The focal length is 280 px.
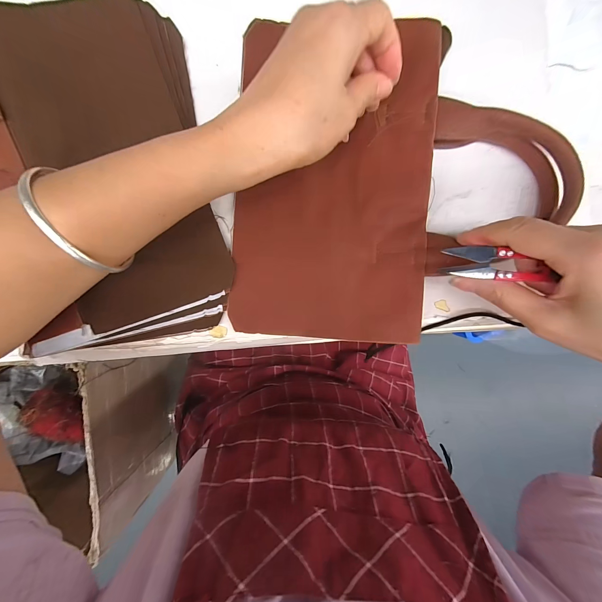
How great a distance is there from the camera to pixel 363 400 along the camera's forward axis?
37.4 centimetres

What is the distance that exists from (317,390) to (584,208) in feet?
1.726

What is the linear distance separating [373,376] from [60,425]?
1.543ft

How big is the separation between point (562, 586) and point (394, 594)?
12.1 centimetres

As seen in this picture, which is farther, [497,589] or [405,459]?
[405,459]

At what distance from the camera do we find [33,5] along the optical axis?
208mm

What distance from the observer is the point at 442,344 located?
1.153 metres

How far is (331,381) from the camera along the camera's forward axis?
0.388 m

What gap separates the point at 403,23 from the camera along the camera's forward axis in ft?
0.708

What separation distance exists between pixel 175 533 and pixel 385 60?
0.352 metres

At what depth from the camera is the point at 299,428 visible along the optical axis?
0.895 ft

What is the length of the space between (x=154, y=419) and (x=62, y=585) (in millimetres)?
313

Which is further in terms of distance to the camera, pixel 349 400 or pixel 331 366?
pixel 331 366

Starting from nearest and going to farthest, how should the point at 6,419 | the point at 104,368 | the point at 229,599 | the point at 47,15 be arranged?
the point at 229,599 → the point at 47,15 → the point at 104,368 → the point at 6,419

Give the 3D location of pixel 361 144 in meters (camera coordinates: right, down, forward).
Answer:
(0.048, -0.124, 0.219)

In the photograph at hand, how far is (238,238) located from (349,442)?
21.2cm

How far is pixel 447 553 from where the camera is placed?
0.187 meters

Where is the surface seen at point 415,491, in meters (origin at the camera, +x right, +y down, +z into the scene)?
(0.093, 0.156, 0.225)

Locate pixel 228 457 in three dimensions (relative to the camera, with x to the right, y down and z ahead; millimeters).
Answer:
(-62, 133, 234)

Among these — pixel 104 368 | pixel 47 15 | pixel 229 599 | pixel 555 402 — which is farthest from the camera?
pixel 555 402

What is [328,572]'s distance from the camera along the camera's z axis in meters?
0.161

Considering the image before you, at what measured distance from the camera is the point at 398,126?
21.7cm

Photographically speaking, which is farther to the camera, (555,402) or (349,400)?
(555,402)
